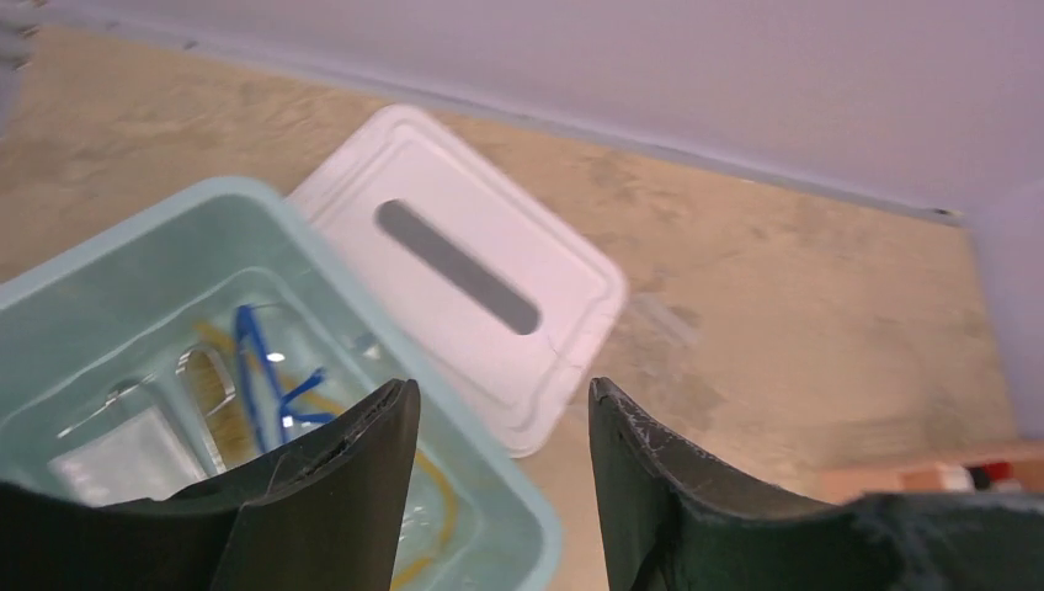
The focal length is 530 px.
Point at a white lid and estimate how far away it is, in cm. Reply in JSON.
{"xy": [440, 233], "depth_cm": 46.5}
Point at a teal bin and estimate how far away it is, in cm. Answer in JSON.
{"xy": [219, 251], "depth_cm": 33.2}
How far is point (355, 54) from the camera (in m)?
0.481
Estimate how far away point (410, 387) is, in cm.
13.8
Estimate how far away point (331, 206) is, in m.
0.436
